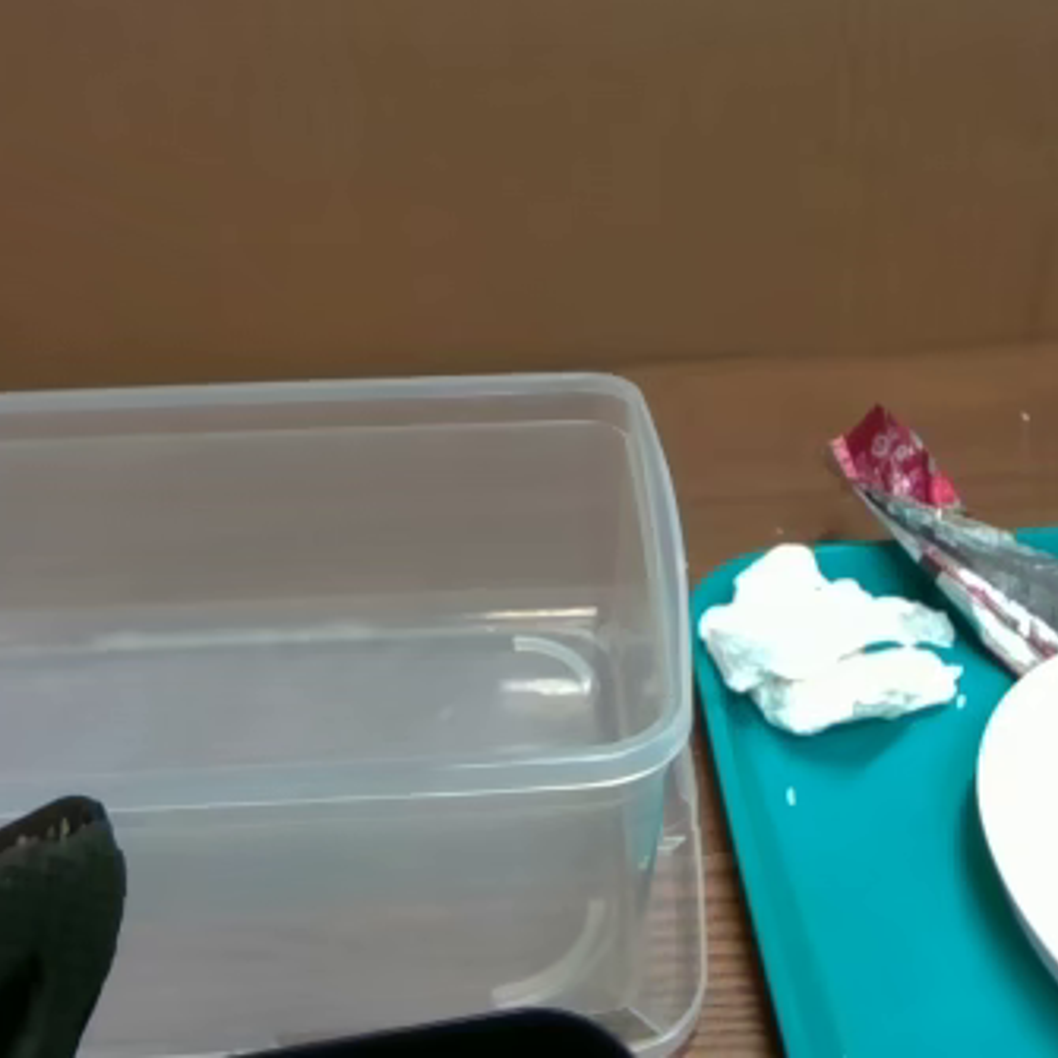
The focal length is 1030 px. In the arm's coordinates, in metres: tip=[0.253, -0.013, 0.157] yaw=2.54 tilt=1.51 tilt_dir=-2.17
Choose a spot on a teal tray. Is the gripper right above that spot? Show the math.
Teal tray: at (898, 958)
Spot straight below the gripper: below the picture
Error right in the picture ≈ 0.073 m
Error up in the picture ≈ 0.109 m
Picture right, in the arm's axes = (cos(yaw), sin(yaw)) = (cos(2.54), sin(2.54)) = (-0.824, 0.566)
Picture up, in the arm's axes = (-sin(yaw), cos(yaw)) = (-0.566, -0.824)
Move = error right · picture right + error up · picture up = 0.073 · (-0.824, 0.566) + 0.109 · (-0.566, -0.824) = (-0.122, -0.048) m
Target = tip + move = (0.253, -0.013) + (-0.122, -0.048) = (0.131, -0.061) m
Distance to move = √((-0.122)² + (-0.048)²) = 0.131 m
Lined up (within 0.02 m)? 0.131 ≥ 0.02, so no
